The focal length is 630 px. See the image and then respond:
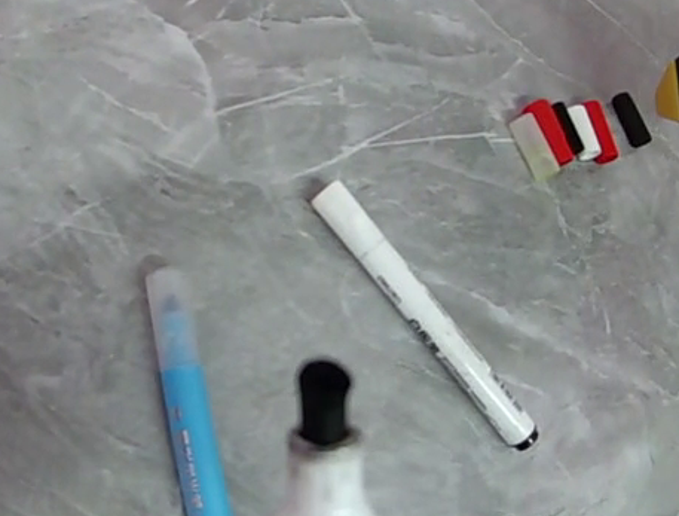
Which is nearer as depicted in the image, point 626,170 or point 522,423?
point 522,423

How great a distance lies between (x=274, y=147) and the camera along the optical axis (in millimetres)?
266

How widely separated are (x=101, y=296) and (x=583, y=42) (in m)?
0.367

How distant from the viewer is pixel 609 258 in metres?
0.340

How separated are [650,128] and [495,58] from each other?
0.150 m

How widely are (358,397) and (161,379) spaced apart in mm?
79

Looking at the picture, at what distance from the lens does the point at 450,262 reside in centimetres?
28.7

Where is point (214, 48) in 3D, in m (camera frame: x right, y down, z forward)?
(-0.057, -0.096, 0.270)

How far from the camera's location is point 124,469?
0.199 meters

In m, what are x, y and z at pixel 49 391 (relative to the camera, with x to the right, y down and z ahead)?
(-0.101, 0.046, 0.196)

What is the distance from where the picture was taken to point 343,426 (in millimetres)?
58

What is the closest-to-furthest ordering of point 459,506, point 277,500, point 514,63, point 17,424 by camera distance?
point 17,424
point 277,500
point 459,506
point 514,63

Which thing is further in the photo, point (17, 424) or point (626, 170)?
point (626, 170)

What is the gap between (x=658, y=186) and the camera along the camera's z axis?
1.278 ft

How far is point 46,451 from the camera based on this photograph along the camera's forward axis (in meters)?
0.189

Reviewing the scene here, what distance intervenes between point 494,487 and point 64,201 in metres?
0.217

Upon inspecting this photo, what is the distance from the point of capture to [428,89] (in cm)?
31.7

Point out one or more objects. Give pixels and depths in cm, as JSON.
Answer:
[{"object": "white pen", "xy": [425, 313], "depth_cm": 25.6}, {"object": "blue pen", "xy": [192, 417], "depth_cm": 20.5}]
